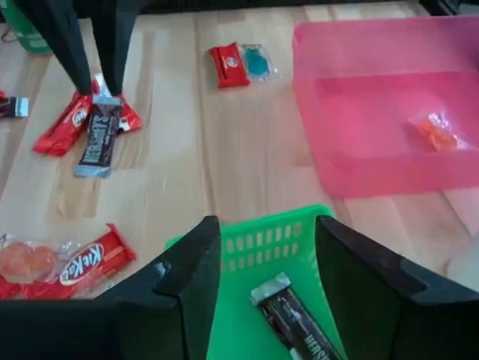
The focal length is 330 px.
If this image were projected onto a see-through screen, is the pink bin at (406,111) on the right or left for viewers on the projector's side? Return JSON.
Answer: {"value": "right"}
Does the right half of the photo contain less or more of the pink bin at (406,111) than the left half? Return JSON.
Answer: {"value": "more"}
